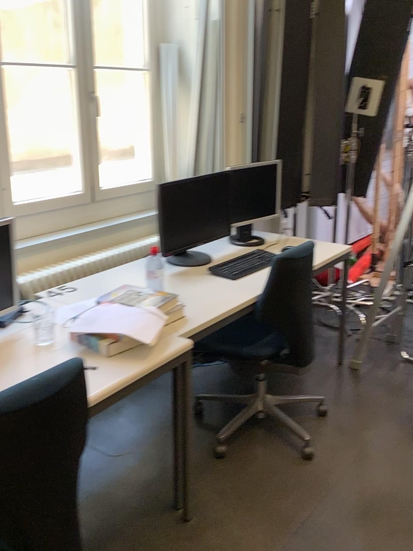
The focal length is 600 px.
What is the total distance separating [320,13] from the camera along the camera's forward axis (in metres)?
3.44

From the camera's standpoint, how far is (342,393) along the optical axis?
329 cm

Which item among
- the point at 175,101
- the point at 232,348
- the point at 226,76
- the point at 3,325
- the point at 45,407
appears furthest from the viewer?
the point at 175,101

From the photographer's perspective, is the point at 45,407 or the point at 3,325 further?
the point at 3,325

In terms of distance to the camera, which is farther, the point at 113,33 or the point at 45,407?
the point at 113,33

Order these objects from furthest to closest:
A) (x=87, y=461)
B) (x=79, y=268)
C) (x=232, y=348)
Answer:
(x=79, y=268) > (x=232, y=348) > (x=87, y=461)

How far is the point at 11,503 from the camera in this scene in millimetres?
1430

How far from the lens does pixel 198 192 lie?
3.05 m

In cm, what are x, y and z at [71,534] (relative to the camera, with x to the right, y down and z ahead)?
(-34, 65, 157)

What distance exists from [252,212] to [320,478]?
5.00 ft

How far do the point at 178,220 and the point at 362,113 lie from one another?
5.65 ft

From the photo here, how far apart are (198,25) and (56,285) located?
181 centimetres

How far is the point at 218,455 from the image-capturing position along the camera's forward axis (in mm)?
2724

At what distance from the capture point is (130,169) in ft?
13.1

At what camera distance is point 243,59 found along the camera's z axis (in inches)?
143

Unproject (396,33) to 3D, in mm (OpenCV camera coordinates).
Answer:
(1234, -1568, 3802)

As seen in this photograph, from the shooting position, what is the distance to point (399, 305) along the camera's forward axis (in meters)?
3.76

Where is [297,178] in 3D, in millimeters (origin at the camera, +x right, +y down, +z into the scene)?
(563, -602, 3684)

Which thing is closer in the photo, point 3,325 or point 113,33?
point 3,325

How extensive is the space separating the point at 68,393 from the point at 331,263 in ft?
7.82

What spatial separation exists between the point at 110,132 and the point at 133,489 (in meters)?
2.30

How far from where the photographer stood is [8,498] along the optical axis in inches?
55.9

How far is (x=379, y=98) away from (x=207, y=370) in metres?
2.12
